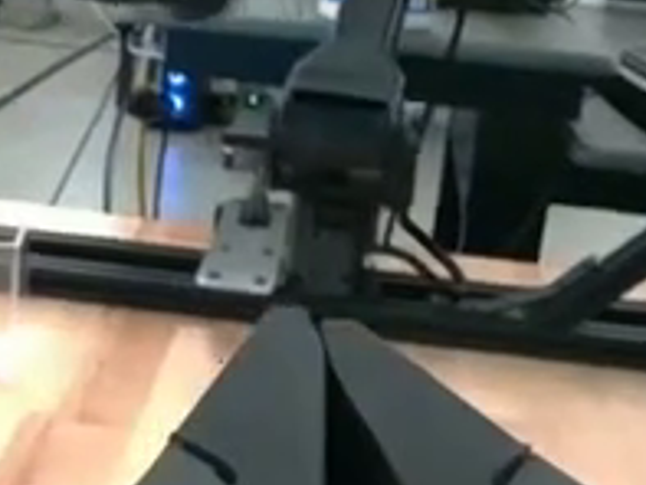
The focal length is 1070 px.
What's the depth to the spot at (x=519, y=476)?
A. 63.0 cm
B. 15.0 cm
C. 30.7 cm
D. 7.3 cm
D

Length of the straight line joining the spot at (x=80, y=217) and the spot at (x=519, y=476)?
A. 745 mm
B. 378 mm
A

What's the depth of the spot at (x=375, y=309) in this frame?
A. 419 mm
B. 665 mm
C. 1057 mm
B

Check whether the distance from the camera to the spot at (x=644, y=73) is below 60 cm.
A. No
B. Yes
A

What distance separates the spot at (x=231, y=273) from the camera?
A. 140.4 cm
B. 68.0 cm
B

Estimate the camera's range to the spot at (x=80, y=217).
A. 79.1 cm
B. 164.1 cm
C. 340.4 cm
A

